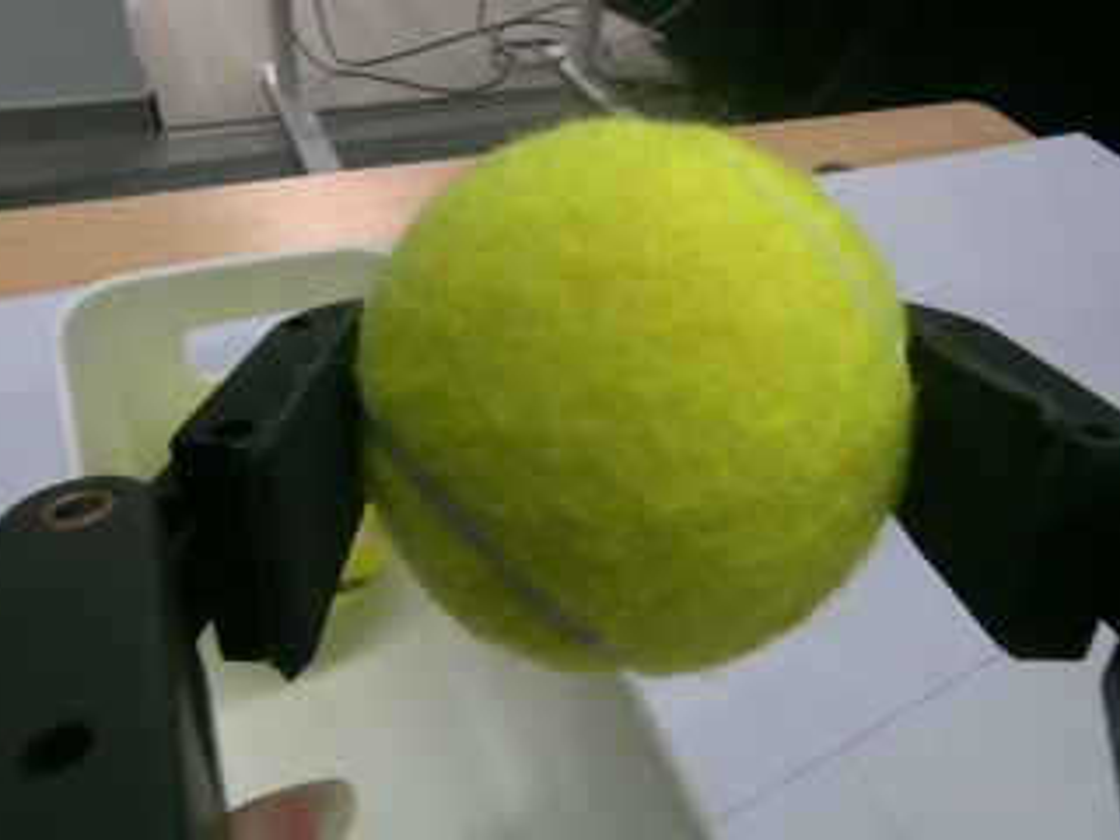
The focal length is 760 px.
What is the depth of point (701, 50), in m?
2.058
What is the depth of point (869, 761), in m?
0.243
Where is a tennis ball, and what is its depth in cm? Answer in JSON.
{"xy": [631, 372], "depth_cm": 7.7}
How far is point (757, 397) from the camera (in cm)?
7.7
